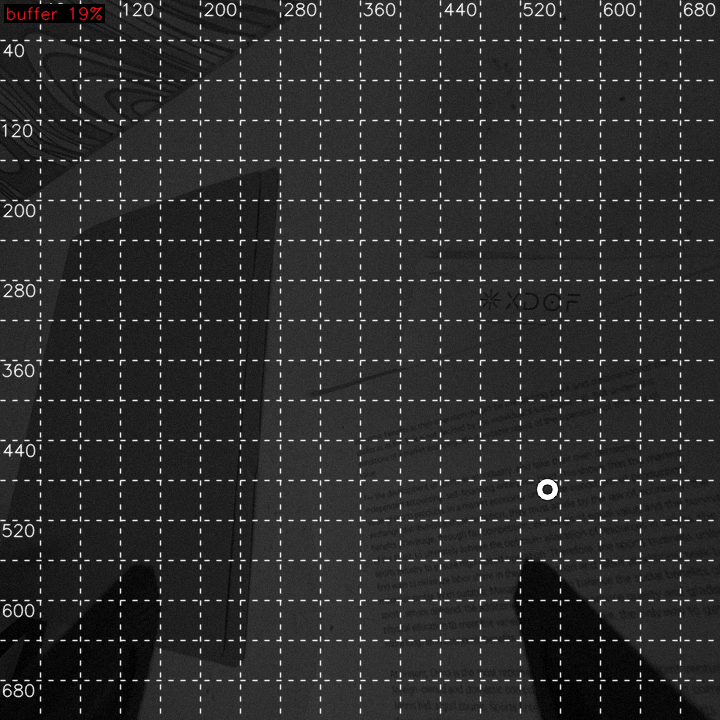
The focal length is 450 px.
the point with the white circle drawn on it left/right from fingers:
right 0.097 meters
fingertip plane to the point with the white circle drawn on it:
0.084 meters
